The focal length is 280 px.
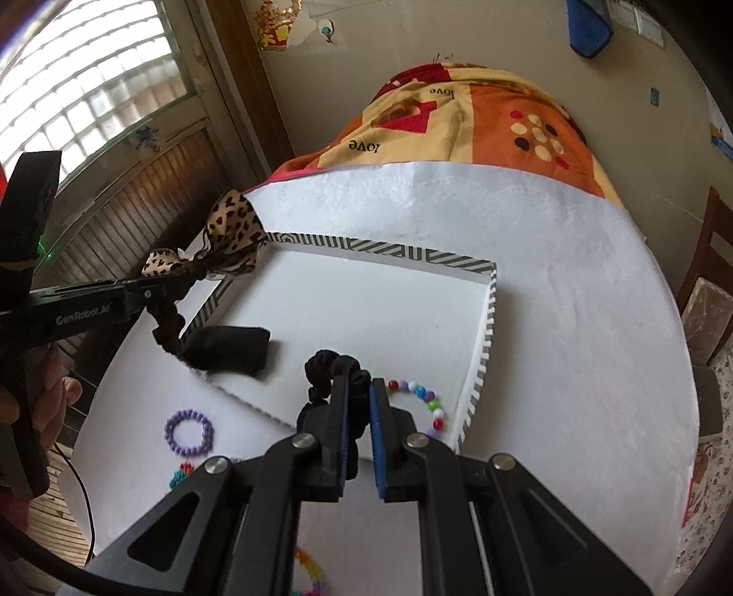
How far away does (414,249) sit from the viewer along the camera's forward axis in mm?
310

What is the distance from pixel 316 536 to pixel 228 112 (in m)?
0.87

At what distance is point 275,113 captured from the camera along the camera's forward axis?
64.6cm

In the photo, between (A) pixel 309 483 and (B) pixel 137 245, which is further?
(B) pixel 137 245

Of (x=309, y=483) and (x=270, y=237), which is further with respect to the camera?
(x=270, y=237)

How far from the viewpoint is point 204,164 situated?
21.89 inches

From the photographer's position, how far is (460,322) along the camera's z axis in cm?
27.8

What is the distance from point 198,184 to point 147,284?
586mm

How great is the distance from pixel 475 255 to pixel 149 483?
49.0 cm

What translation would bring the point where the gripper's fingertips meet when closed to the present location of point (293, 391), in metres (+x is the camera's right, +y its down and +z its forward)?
(-0.062, 0.042, 0.140)

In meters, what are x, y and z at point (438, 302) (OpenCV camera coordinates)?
(0.093, -0.012, 0.298)

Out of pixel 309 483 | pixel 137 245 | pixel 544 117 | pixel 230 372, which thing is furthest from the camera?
pixel 137 245

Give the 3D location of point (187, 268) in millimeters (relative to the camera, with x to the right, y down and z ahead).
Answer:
(-127, -34, 185)

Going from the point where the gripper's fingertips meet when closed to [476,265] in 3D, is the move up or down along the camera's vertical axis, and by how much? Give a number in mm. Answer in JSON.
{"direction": "up", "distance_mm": 90}

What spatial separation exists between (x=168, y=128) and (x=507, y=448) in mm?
791

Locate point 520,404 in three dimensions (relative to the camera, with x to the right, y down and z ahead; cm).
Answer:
(15.1, 8.3, 21.4)

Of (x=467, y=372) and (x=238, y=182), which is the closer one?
(x=467, y=372)

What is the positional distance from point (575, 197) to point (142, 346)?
0.70 m

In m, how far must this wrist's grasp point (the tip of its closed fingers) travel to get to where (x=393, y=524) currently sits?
0.15

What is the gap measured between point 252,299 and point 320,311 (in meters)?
0.11

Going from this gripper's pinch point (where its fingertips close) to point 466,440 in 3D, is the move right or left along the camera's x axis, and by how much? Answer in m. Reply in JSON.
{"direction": "right", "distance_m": 0.094}

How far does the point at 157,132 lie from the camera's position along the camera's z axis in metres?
0.40

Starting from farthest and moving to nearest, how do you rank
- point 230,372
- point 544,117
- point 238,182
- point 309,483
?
point 238,182
point 544,117
point 230,372
point 309,483

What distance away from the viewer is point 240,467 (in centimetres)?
6.5

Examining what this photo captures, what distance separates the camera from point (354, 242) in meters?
0.34

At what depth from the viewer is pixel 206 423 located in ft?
0.84

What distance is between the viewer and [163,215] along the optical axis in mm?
503
